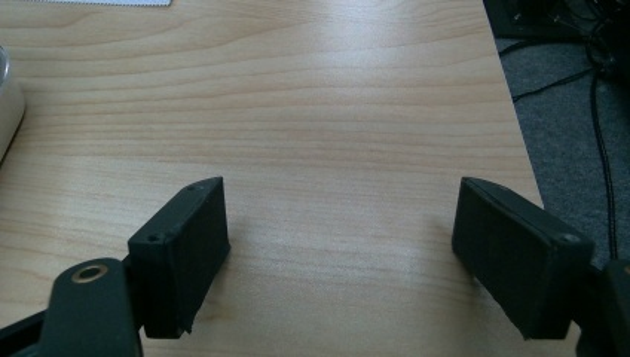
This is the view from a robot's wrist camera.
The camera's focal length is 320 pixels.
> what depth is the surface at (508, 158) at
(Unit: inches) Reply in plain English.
In camera coordinates, the surface at (508, 158) has a depth of 4.8in.
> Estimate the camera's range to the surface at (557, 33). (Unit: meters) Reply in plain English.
Measured from the camera, the surface at (557, 33) is 1.257m away.
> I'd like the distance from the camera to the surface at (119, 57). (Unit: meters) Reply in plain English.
The surface at (119, 57) has a depth from the camera of 0.147m.
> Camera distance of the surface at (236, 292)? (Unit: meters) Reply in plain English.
Looking through the camera, the surface at (236, 292) is about 0.097m away.
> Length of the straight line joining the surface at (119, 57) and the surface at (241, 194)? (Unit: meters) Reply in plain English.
The direct distance between the surface at (119, 57) and the surface at (241, 194) works out to 0.095m.
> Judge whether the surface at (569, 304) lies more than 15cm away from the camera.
no
